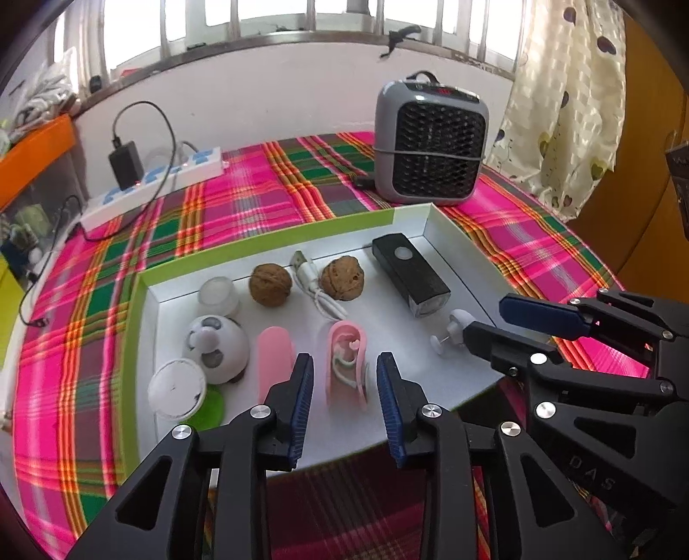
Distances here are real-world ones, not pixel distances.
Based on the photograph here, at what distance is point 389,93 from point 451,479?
259 mm

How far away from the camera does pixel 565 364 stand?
7.8cm

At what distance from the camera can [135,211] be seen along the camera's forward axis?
0.275 meters

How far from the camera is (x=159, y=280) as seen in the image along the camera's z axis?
16.0 cm

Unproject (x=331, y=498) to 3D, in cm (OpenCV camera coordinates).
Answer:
(-0.6, 10.2, 10.3)

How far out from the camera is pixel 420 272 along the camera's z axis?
17.1cm

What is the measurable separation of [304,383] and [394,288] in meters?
0.111

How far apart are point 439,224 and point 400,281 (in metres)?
0.072

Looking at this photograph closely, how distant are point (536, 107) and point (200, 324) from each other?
820 mm

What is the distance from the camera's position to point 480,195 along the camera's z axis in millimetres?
302

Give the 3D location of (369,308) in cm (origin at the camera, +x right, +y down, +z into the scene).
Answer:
(1.7, 1.0, 17.7)

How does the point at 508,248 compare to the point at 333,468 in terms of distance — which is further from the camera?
the point at 508,248

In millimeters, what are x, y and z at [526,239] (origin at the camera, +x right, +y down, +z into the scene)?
(208, -61, 246)

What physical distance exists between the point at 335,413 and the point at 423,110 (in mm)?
243

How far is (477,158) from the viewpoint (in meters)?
0.217

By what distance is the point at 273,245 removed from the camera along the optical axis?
0.592ft

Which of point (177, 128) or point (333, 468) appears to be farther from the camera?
point (177, 128)

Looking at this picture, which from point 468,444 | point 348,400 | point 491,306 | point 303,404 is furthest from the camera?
point 491,306

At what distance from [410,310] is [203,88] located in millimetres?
508

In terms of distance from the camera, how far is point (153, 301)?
16.3 cm

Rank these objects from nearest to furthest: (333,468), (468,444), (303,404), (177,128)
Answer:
1. (468,444)
2. (303,404)
3. (333,468)
4. (177,128)

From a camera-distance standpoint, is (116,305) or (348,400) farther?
(116,305)

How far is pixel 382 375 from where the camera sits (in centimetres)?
10.4
